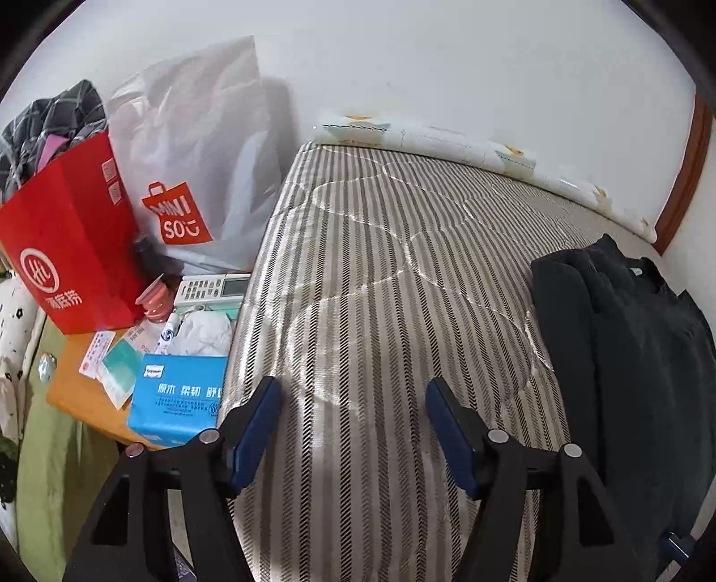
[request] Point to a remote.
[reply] 215,287
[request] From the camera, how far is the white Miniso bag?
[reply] 23.6 centimetres.
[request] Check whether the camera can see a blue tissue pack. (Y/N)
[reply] Y.
